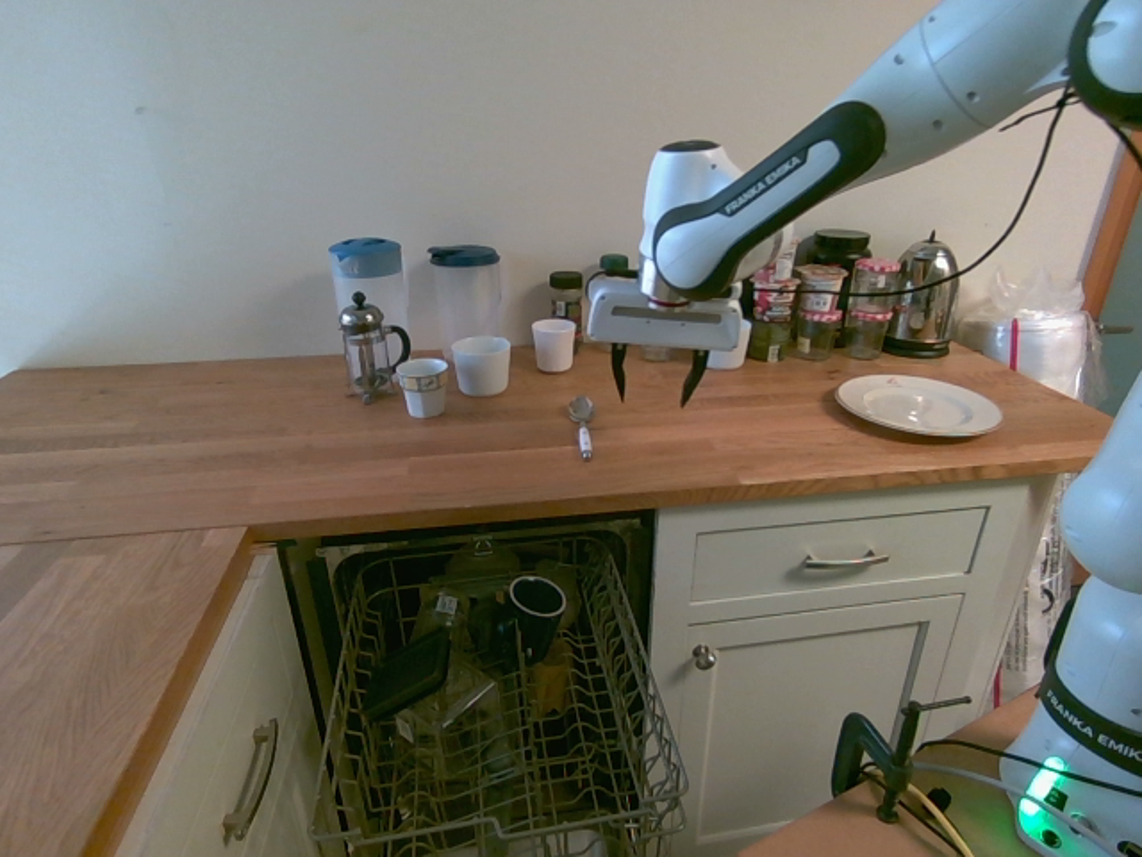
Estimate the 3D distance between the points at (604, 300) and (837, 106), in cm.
37.1
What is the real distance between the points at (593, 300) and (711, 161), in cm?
22.2
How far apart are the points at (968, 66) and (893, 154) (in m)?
0.079
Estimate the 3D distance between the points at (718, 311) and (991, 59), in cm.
40.7
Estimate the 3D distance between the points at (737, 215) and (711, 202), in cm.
3.2
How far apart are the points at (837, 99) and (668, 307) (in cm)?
32.6
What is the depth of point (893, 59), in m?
0.589
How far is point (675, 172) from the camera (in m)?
0.787
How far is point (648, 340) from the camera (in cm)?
93.5
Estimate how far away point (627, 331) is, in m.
0.930
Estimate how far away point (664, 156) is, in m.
0.791
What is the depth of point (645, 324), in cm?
92.2
